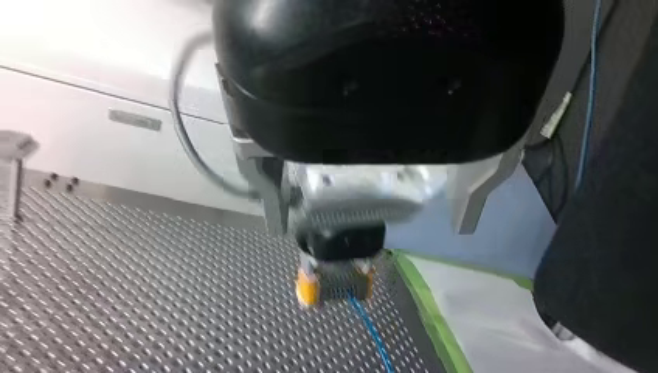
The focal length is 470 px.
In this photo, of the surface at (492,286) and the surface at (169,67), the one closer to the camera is the surface at (492,286).
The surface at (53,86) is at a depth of 1071 mm.
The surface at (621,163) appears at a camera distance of 796 mm.
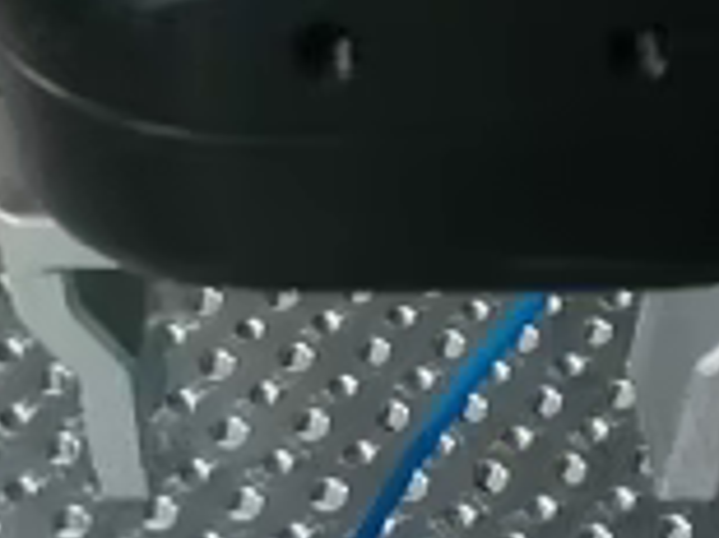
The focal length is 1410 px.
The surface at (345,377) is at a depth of 349 mm.
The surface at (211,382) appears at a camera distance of 342 mm.
